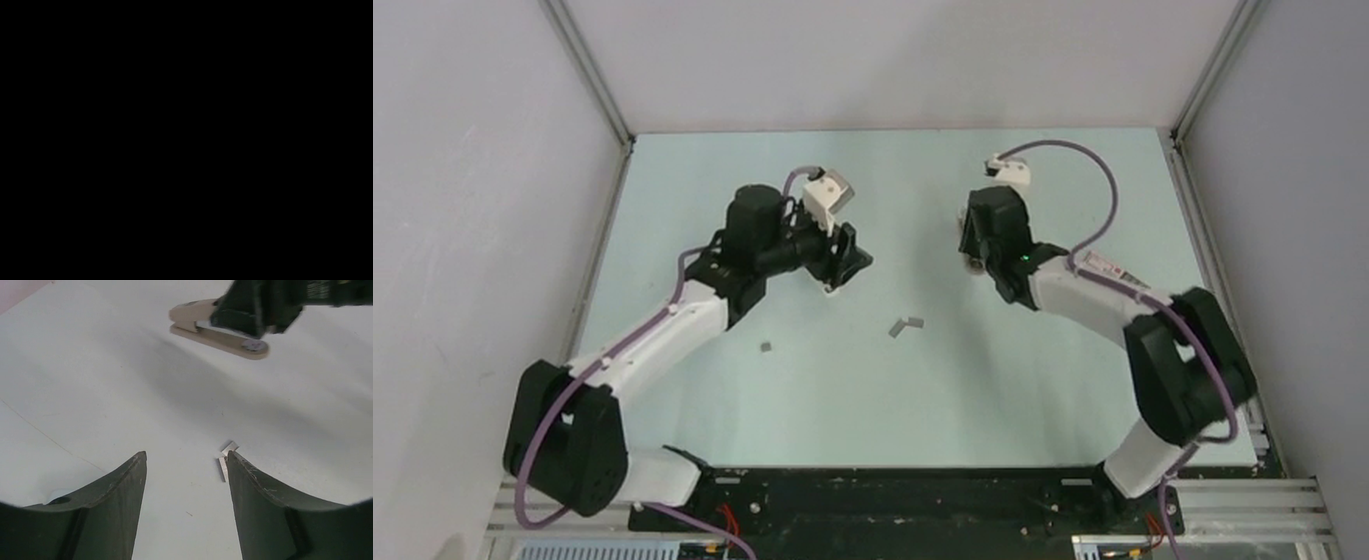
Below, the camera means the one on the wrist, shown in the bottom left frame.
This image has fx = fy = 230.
Now find how far the stapler at (218, 337) is from the spot at pixel (136, 356). Measure in cm.
15.4

Now find how far the spot at pixel (226, 324) is from the spot at pixel (12, 458). Measure in cm.
33.4

Now find how far the spot at pixel (96, 518) is from the spot at pixel (163, 316). Measure in cm.
41.0

Now find how far the spot at pixel (172, 527) is from the spot at pixel (77, 301). Measure in cm.
41.9

What distance is the stapler at (218, 337) from the camera at in cm?
29.4

distance from camera to the spot at pixel (136, 356) in cm?
38.2

